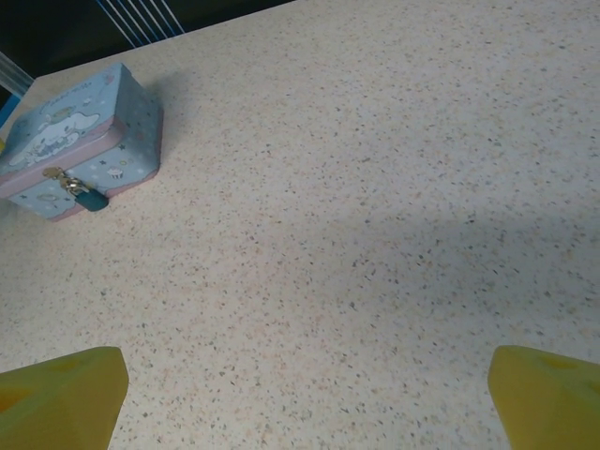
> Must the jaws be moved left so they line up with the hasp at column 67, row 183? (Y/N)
Y
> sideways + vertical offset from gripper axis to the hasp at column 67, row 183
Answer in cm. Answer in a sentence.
You'd move 25.9 cm to the left and 6.0 cm down.
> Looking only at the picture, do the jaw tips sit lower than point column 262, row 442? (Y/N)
N.
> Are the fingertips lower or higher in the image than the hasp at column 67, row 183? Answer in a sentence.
The fingertips are lower in the image.
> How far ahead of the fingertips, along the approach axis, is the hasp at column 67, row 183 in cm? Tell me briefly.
Approx. 31.1 cm.
